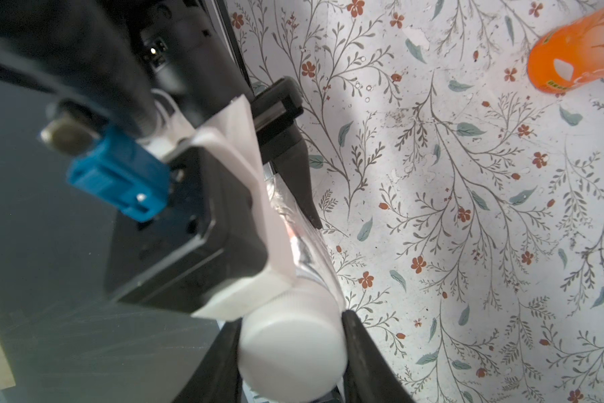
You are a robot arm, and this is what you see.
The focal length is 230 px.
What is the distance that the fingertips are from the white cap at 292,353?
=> 0.9 in in a straight line.
